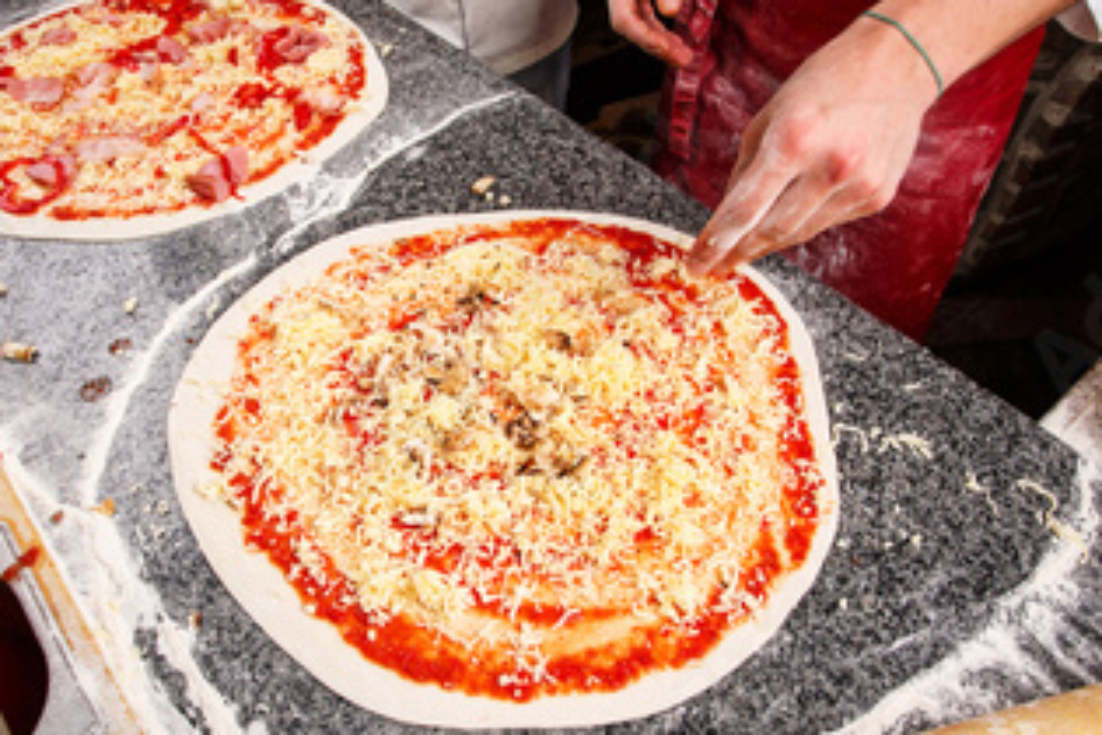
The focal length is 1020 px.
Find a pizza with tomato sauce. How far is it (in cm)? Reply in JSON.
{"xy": [512, 467], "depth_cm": 53.4}
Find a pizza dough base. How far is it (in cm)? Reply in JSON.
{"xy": [351, 659], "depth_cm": 47.8}
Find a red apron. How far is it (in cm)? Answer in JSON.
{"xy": [795, 15], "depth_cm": 74.3}
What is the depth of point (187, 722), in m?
0.464
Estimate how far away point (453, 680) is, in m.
0.472
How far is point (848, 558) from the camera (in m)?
0.510
